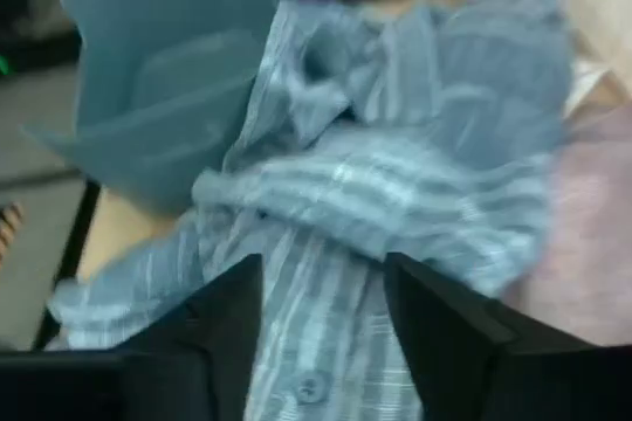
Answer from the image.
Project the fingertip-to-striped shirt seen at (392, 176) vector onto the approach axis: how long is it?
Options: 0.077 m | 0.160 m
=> 0.077 m
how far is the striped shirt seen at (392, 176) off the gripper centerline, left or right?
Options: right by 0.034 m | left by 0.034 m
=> right by 0.034 m
